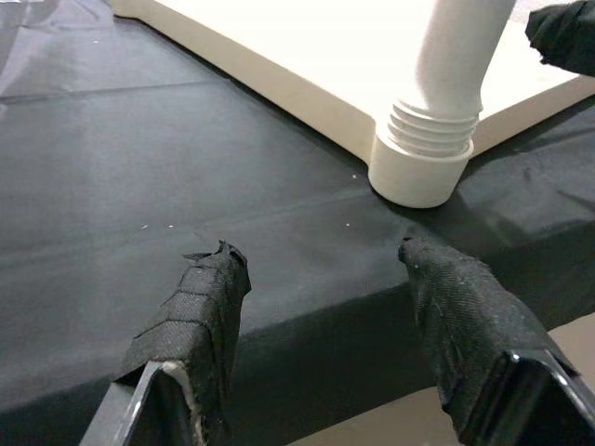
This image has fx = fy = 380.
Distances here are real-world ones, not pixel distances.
* **pixel (x=344, y=230) to pixel (x=451, y=63) dist:** 0.097 meters
* **farther object (pixel (x=281, y=262) | pixel (x=422, y=300)):** pixel (x=281, y=262)
* **pixel (x=427, y=246) distance to camera:** 0.097 meters
* **measured distance pixel (x=422, y=300) to pixel (x=124, y=185):** 0.198 meters
* **depth of pixel (x=451, y=63):** 0.175 meters
* **pixel (x=124, y=185) distance from viewpoint:** 0.228 meters
* **dist pixel (x=281, y=262) to pixel (x=427, y=246):** 0.101 meters
* **distance from camera to pixel (x=344, y=230):** 0.208 meters
